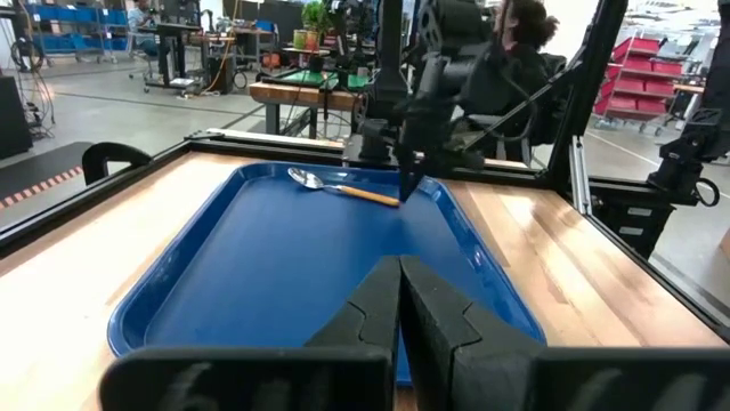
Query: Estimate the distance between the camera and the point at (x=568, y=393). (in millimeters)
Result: Around 36 mm.
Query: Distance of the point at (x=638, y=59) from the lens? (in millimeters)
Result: Roughly 4806 mm.
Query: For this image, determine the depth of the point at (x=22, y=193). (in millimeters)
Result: About 2112 mm.
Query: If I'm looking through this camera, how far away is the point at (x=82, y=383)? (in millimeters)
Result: Roughly 251 mm from the viewpoint.
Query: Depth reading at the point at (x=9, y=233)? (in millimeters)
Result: 377 mm or so.
